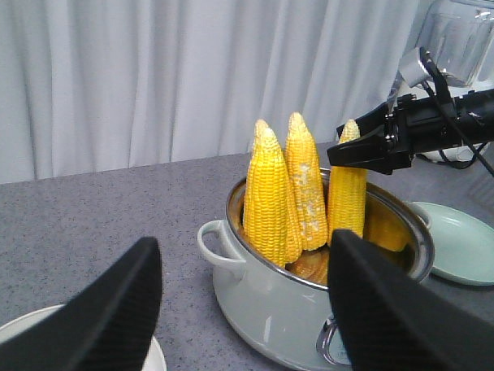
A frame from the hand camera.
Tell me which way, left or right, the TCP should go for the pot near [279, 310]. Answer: The answer is right.
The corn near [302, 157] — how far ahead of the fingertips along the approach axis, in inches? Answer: Roughly 15.1 in ahead of the tips.
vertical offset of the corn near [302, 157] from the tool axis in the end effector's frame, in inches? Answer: Go 4.6 in down.
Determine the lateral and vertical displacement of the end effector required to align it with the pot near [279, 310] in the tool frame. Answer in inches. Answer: Go 1.5 in right and 8.3 in down.
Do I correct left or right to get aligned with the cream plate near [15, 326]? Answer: From what I can see, left.
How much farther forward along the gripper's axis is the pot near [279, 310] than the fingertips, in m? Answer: The pot near [279, 310]: 0.210 m.
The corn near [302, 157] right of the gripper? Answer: Yes.
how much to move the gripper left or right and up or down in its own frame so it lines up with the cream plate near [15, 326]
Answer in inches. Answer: It's 9.2 in left and 9.6 in down.
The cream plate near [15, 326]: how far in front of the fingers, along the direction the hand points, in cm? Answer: 23.0 cm in the pointing direction.
